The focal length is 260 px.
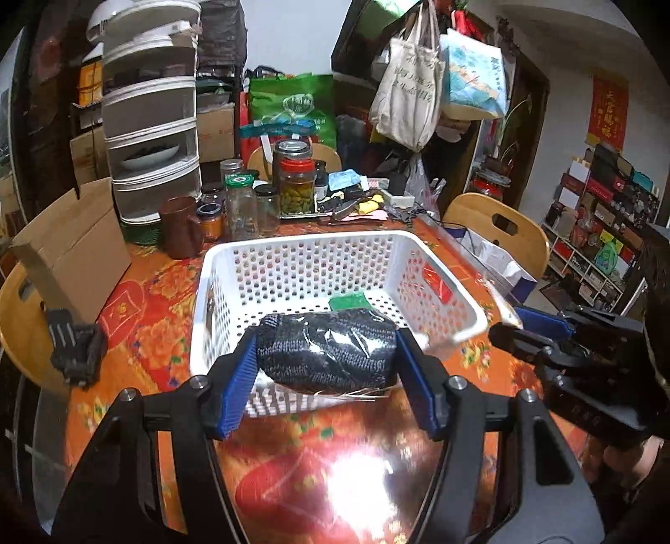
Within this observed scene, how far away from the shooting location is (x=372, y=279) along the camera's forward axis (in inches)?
16.81

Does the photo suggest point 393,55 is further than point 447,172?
No

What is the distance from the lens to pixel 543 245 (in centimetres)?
55.4

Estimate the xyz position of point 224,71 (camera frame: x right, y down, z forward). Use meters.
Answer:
(-0.387, -0.718, 0.705)

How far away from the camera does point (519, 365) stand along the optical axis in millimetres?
329

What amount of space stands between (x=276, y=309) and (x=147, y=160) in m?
0.450

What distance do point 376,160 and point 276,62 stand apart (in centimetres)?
74.0

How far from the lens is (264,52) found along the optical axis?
37.33 inches

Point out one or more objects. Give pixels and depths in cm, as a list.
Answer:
- white basket [457, 335]: 23.1 cm
- black knit roll [327, 352]: 9.9 cm
- table [335, 469]: 21.8 cm

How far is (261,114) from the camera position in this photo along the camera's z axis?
3.023ft

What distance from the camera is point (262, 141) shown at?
95.3 cm

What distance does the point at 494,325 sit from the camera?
0.145 meters

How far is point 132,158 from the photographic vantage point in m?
0.425

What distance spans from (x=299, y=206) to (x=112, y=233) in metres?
0.449

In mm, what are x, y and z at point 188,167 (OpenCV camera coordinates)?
(-322, -223, 502)

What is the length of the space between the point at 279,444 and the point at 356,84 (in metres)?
1.508

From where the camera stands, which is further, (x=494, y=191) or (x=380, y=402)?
(x=494, y=191)

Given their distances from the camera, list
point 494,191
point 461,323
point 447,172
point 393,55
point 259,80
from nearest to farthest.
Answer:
point 461,323
point 393,55
point 259,80
point 447,172
point 494,191
